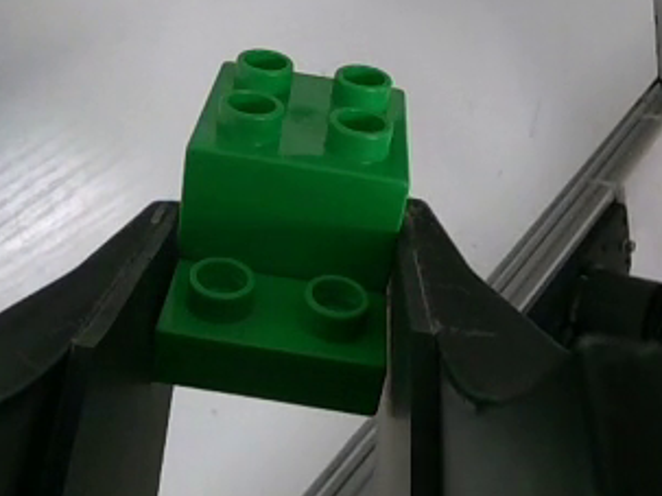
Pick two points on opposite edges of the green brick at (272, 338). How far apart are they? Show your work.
Actual size ≈ 1.7 cm
Edge pixels: (263, 396), (282, 278)
Apparent size = √((282 − 263)² + (396 − 278)²) = 120 px
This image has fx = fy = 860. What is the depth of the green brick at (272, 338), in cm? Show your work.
Distance = focal length × actual size / apparent size = 860 × 1.7 / 120 = 12.2 cm
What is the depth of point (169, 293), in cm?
12.3
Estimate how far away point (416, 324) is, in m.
0.09
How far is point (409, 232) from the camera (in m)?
0.12
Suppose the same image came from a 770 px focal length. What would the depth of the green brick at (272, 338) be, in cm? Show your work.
Distance = focal length × actual size / apparent size = 770 × 1.7 / 120 = 10.9 cm
